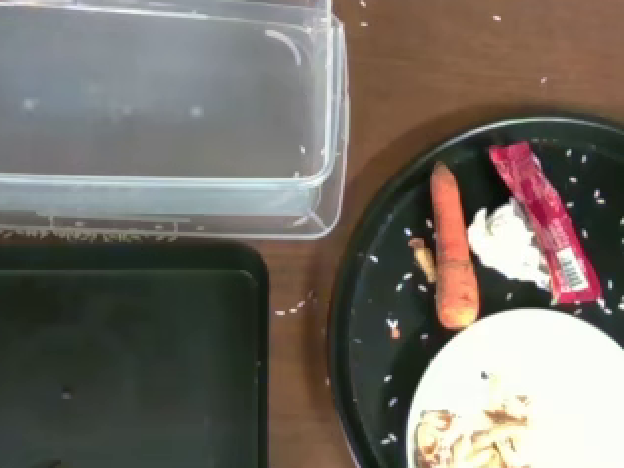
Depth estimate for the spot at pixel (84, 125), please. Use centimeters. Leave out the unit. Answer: 49.9
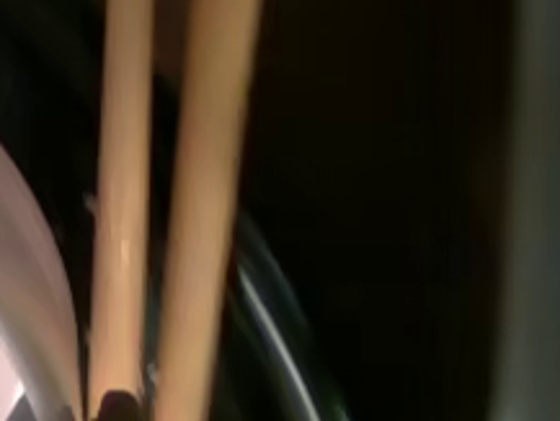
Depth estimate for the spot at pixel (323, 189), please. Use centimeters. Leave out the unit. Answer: 12.7
